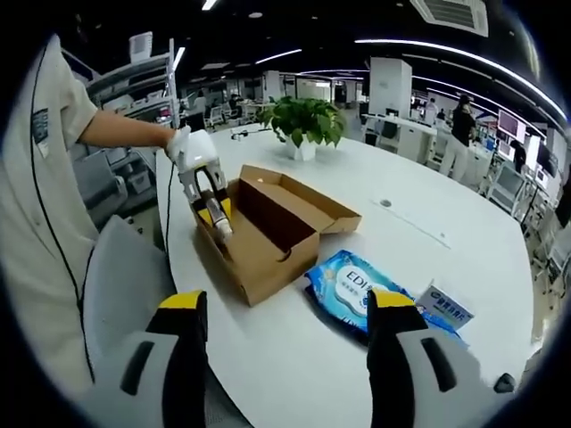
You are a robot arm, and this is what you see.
please estimate depth for the blue wipes pack seen at (x=352, y=290)
Looks like 26.6 centimetres.
Which of the spot at pixel (x=417, y=160) or the shoe box seen at (x=268, y=227) is the shorter distance from the camera?
It's the shoe box seen at (x=268, y=227).
Which of these two is further from the camera: the white table seen at (x=393, y=223), the spot at pixel (x=196, y=115)?
The spot at pixel (x=196, y=115) is further.
